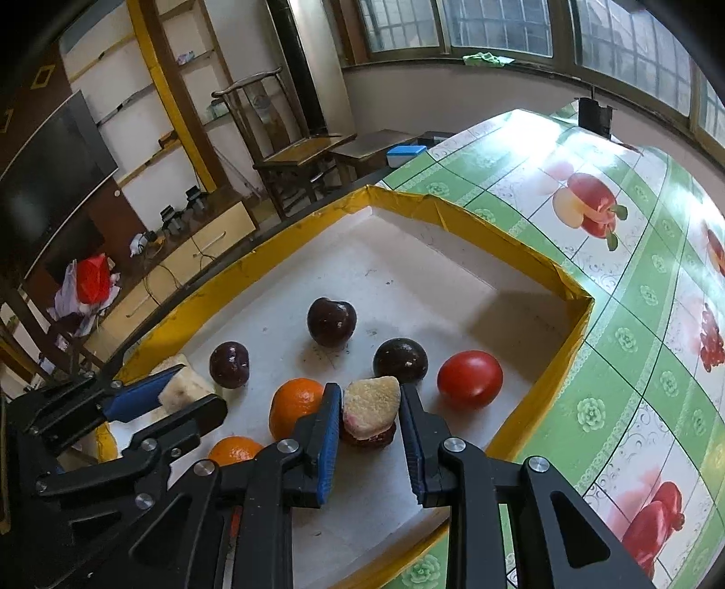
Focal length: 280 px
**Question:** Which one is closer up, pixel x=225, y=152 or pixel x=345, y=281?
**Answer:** pixel x=345, y=281

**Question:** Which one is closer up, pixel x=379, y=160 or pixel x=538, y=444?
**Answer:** pixel x=538, y=444

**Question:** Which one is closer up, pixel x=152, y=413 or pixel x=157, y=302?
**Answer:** pixel x=152, y=413

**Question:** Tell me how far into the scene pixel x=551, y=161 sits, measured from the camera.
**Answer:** 204 mm

